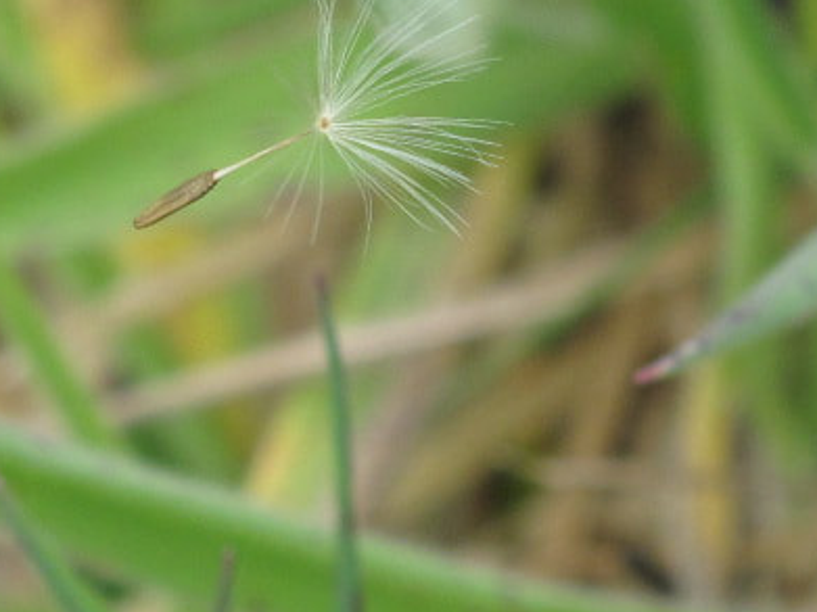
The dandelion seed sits 8.8 centimeters from the camera.
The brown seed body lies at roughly 8.4 centimeters from the camera.
